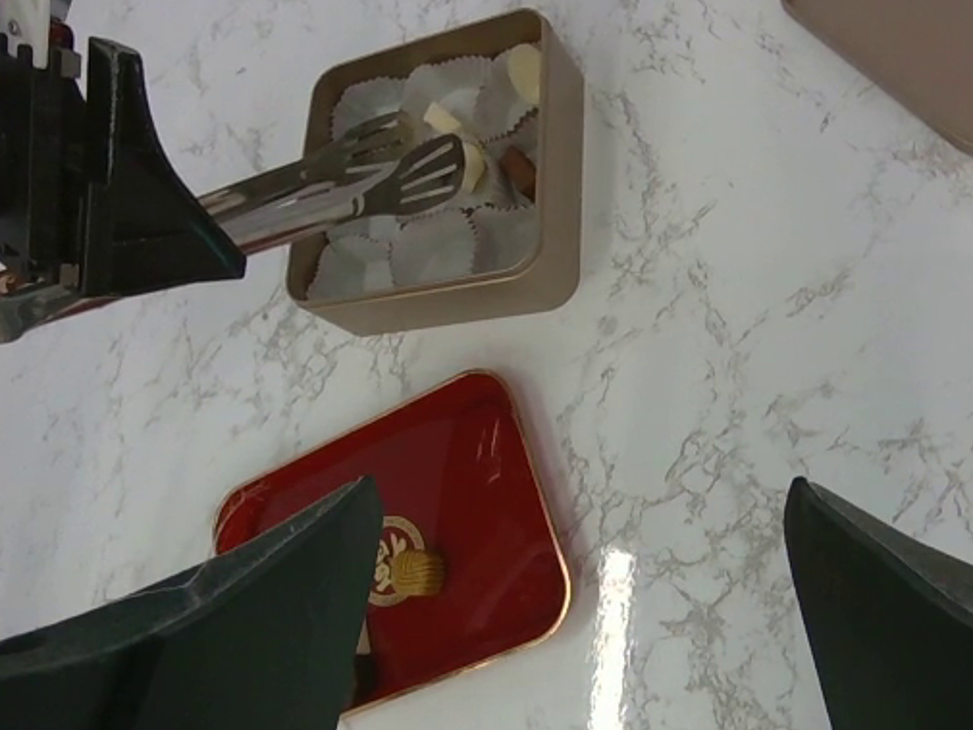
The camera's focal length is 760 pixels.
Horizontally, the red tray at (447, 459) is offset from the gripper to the left.
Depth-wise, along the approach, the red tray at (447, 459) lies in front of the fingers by 20 centimeters.
